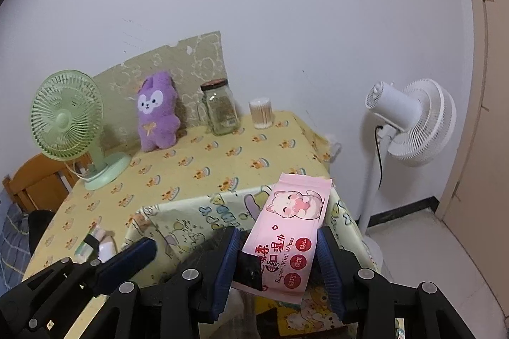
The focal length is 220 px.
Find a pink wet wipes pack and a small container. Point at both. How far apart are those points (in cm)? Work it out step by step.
Pink wet wipes pack: at (282, 236), depth ~ 12.2 cm
Small container: at (217, 96), depth ~ 50.8 cm
Gap in the image plane ~ 28.4 cm
Depth gap = 50.8 - 12.2 = 38.6 cm
Straight-line distance = sqrt(gap in the image plane**2 + depth gap**2) = sqrt(28.4**2 + 38.6**2) = 47.9 cm
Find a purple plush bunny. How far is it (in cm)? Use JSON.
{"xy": [160, 123], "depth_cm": 52.2}
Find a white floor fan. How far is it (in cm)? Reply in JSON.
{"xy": [418, 115], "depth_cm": 52.4}
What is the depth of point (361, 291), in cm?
7.1
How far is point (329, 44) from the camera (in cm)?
57.6
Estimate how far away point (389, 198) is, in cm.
103.5
